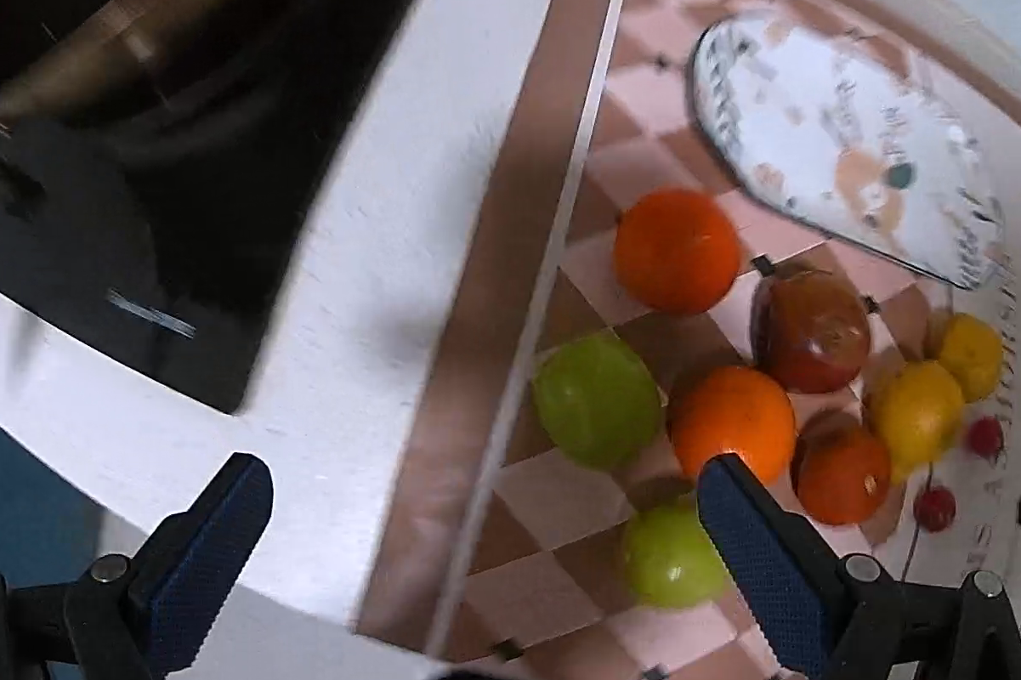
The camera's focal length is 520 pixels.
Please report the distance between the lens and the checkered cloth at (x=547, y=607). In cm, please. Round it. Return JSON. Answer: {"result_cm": 23}
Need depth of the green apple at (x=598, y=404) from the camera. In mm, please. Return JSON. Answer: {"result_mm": 216}
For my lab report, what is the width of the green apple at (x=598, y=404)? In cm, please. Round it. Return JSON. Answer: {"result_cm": 5}
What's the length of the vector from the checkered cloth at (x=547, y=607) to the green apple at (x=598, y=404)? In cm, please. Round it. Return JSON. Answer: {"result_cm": 11}
